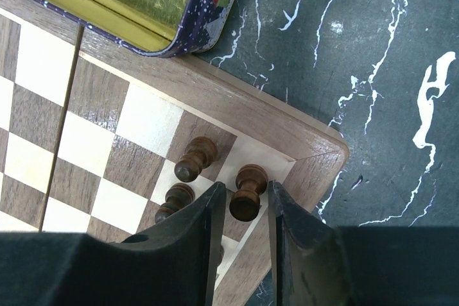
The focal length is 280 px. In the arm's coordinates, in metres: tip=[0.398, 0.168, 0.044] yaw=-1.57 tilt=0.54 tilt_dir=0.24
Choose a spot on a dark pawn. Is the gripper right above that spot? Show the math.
Dark pawn: at (252, 178)
Spot straight below the gripper: (245, 187)
Gap right in the image: about 0.005 m
Gap up in the image: about 0.008 m
Image right, in the arm's axes = (cos(yaw), sin(yaw)) = (cos(-1.57), sin(-1.57)) = (0.001, -1.000)
Image up, in the arm's axes = (-sin(yaw), cos(yaw)) = (1.000, 0.001)
Move = gap right * image right + gap up * image up = 0.005 * (0.001, -1.000) + 0.008 * (1.000, 0.001) = (0.008, -0.005) m
New position = tip + move = (0.398, 0.168) + (0.008, -0.005) = (0.406, 0.163) m
Distance to move = sqrt(0.008^2 + (-0.005)^2) = 0.009 m
Lined up (within 0.02 m)? 0.009 < 0.02, so yes
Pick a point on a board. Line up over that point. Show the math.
Board: at (90, 136)
Spot straight below the gripper: (245, 187)
Gap right in the image: about -0.086 m
Gap up in the image: about 0.026 m
Image right, in the arm's axes = (cos(yaw), sin(yaw)) = (cos(-1.57), sin(-1.57)) = (0.001, -1.000)
Image up, in the arm's axes = (-sin(yaw), cos(yaw)) = (1.000, 0.001)
Move = gap right * image right + gap up * image up = -0.086 * (0.001, -1.000) + 0.026 * (1.000, 0.001) = (0.026, 0.086) m
New position = tip + move = (0.398, 0.168) + (0.026, 0.086) = (0.424, 0.254) m
Distance to move = sqrt(0.026^2 + 0.086^2) = 0.090 m
Already lined up (within 0.02 m)? 0.090 >= 0.02, so no
